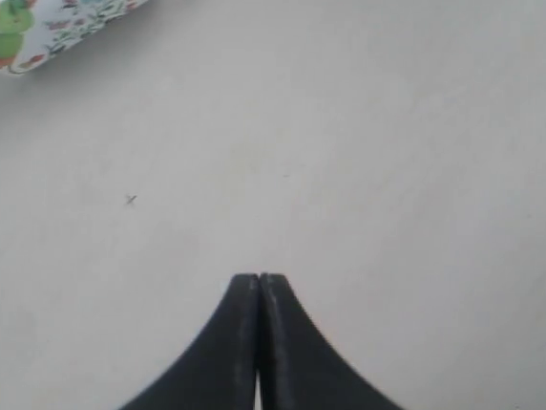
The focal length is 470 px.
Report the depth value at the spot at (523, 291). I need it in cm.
29 cm from the camera.
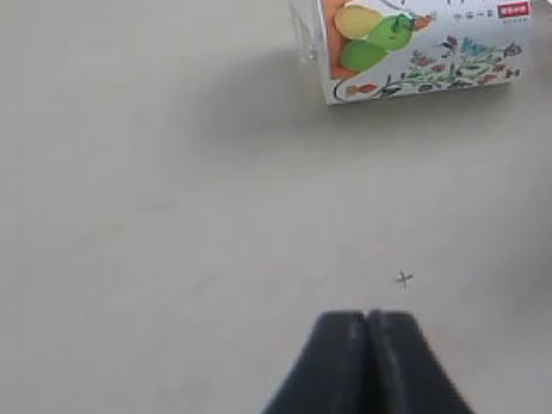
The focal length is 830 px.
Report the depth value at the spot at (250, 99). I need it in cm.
48 cm from the camera.
